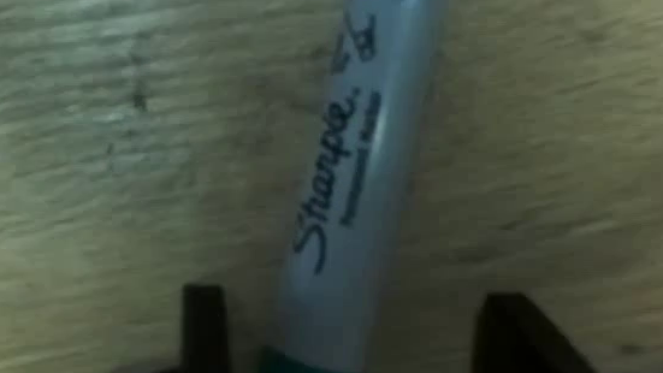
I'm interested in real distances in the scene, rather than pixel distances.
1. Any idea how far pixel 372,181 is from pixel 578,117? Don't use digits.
Five centimetres.
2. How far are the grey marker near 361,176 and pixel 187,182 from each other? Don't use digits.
Four centimetres.
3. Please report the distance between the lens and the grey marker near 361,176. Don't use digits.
Seventeen centimetres.
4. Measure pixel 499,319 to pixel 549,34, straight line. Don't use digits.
Six centimetres.
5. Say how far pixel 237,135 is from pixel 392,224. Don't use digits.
Four centimetres.
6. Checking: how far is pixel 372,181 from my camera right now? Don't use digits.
Seventeen centimetres.
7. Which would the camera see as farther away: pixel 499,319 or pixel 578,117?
Pixel 578,117.
